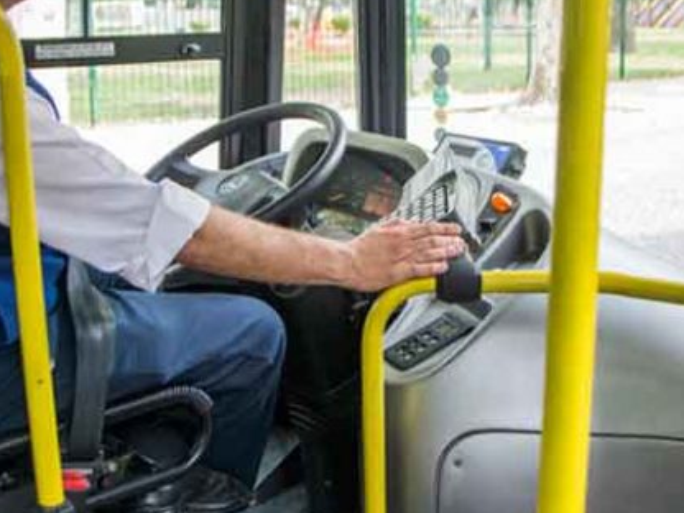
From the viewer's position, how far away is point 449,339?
1.72 meters

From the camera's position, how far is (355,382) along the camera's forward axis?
7.09ft

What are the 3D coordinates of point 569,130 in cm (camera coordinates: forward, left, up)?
(69, -14, 8)

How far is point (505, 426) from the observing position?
5.33ft

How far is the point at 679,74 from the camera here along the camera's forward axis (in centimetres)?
256

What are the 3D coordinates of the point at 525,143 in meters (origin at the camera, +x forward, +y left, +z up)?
(2.29, -0.38, 0.23)

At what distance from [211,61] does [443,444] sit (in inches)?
55.6

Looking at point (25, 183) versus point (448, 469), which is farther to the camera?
point (448, 469)

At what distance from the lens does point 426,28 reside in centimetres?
295

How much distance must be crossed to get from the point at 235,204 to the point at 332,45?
0.84 m

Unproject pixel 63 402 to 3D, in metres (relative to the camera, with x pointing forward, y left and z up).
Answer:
(1.57, 0.38, -0.20)

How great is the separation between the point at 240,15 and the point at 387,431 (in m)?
1.37

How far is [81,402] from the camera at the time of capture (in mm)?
1555

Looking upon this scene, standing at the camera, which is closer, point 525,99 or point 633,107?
point 633,107

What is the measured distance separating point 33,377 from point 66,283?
1.01 ft

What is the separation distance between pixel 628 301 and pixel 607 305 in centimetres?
3

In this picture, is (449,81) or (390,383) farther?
(449,81)

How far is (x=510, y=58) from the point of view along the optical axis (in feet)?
8.73

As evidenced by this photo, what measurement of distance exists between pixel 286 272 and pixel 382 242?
15 cm

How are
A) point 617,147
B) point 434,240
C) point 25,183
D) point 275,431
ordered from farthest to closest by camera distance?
point 275,431, point 617,147, point 434,240, point 25,183

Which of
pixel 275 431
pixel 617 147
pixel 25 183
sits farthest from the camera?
pixel 275 431

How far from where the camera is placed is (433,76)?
114 inches

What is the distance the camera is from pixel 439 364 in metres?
1.67
